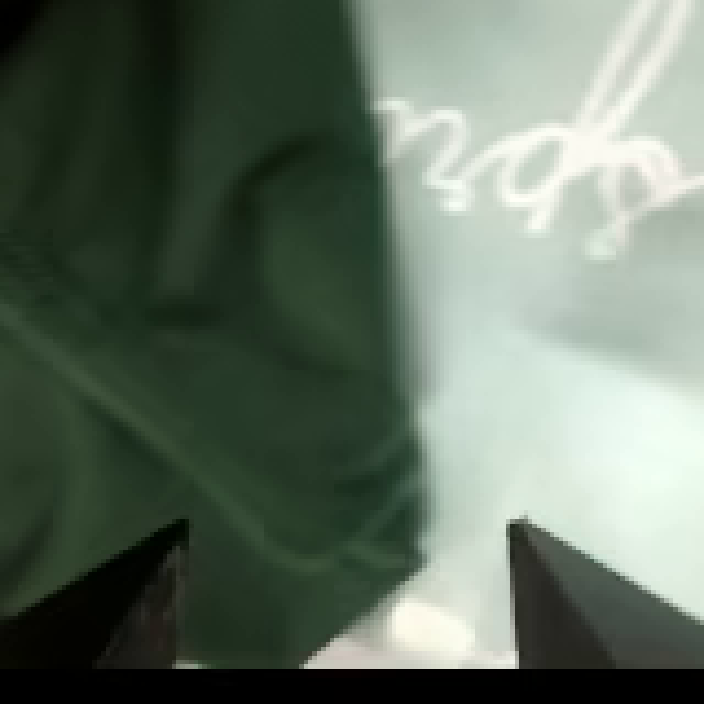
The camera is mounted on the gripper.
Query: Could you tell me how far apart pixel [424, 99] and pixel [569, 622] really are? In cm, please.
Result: 8.9 cm
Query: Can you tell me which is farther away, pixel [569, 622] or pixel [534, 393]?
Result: Pixel [534, 393]
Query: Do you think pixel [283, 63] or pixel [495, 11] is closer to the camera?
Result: Pixel [495, 11]
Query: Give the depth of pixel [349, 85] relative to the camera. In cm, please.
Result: 17.9 cm
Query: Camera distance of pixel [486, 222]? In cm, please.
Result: 17.5 cm
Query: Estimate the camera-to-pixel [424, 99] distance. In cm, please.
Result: 17.1 cm
